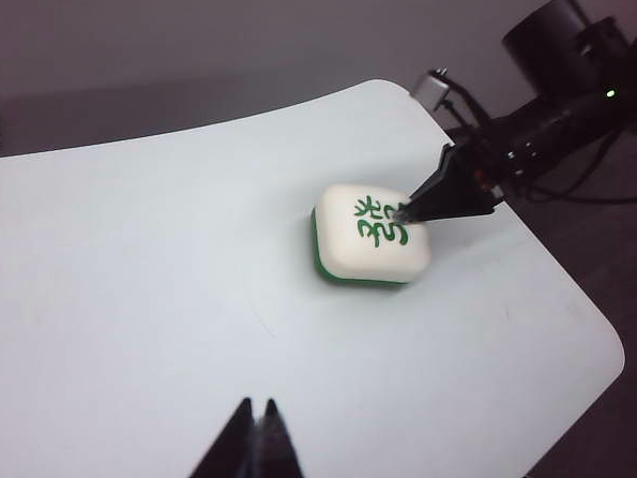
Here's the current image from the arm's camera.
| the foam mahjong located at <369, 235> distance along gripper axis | 30 centimetres |
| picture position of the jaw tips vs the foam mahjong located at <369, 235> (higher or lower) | lower |
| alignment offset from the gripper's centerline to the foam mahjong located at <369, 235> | right by 6 centimetres, then down by 14 centimetres |
